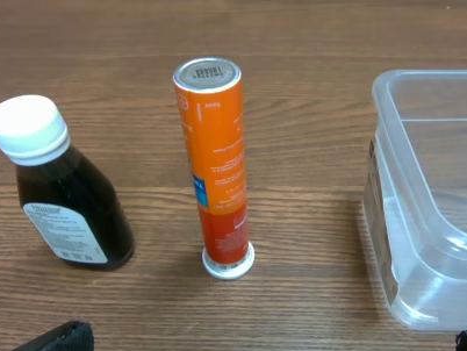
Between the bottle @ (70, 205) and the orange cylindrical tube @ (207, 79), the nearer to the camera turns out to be the orange cylindrical tube.
